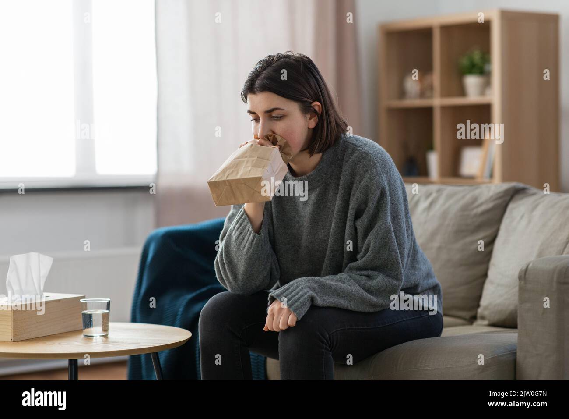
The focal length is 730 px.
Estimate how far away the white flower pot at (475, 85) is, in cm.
339.1
